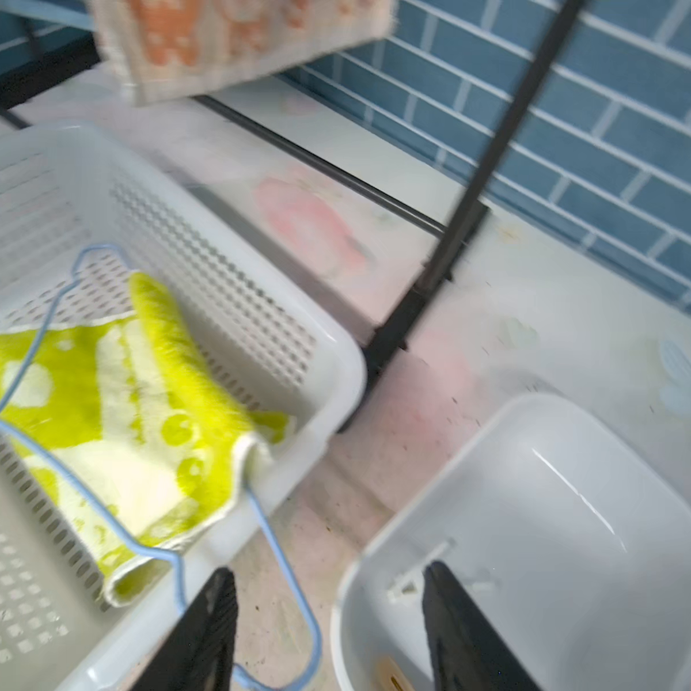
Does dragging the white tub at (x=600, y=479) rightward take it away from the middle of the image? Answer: yes
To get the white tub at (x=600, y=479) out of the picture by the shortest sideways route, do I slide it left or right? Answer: right
